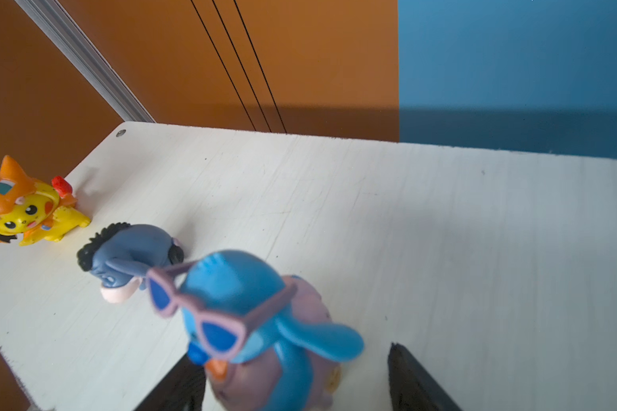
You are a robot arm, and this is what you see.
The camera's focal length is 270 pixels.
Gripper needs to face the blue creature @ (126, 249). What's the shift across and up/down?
Adjust 8.3 cm to the left and 0.9 cm up.
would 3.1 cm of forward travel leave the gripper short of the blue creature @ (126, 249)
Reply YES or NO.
YES
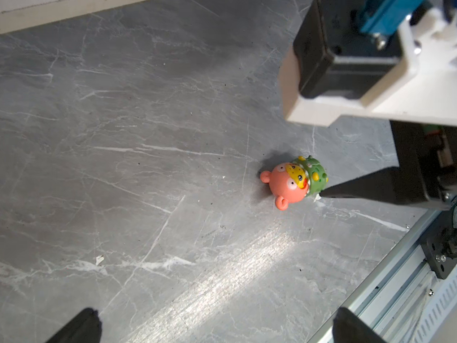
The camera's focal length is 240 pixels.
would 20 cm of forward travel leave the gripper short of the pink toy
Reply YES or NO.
NO
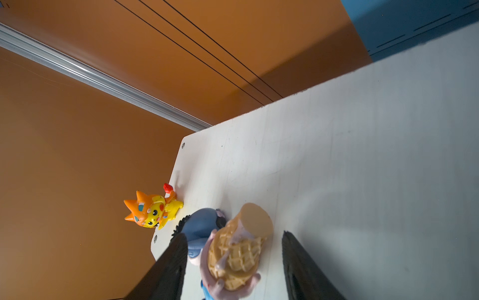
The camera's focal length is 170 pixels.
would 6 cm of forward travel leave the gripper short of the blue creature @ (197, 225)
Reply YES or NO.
NO
